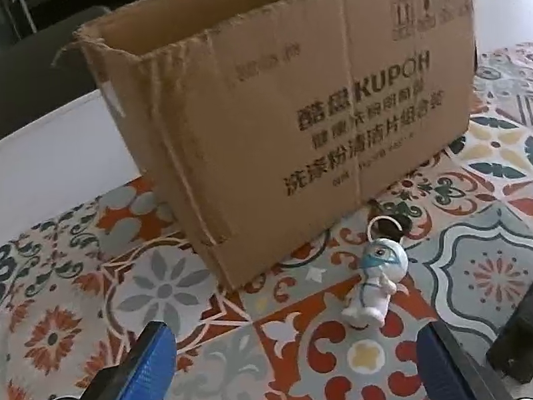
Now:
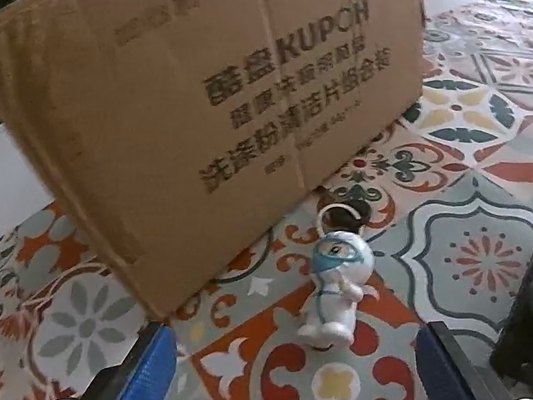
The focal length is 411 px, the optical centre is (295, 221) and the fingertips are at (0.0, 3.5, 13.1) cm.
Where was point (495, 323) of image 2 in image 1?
[496, 327]
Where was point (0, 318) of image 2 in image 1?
[79, 274]
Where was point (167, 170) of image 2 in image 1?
[259, 176]
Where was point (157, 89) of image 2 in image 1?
[262, 114]
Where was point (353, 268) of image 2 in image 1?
[391, 269]
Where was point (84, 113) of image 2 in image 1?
[206, 127]
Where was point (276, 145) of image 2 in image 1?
[343, 164]
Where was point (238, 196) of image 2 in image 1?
[308, 201]
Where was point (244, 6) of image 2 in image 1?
[333, 55]
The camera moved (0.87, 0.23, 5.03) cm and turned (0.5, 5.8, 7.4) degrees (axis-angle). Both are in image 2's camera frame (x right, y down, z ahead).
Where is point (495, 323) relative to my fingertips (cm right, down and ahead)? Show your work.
Match in image 1: (496, 327)
Lens distortion: too large to triangulate
Depth by eye ≈ 16.0 cm
Right of the camera ≈ 8.7 cm
Down from the camera ≈ 4.4 cm
Offset = (right, down, depth) − fingertips = (8.7, 4.4, 16.0) − (0.0, 3.5, 13.1) = (8.7, 0.9, 2.9) cm
Between the fingers? no
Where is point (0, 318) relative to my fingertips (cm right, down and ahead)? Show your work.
Match in image 1: (79, 274)
Lens distortion: too large to triangulate
Depth by eye ≈ 21.6 cm
Right of the camera ≈ -19.6 cm
Down from the camera ≈ 6.4 cm
Offset = (right, down, depth) − fingertips = (-19.6, 6.4, 21.6) − (0.0, 3.5, 13.1) = (-19.6, 2.9, 8.5) cm
Between the fingers? no
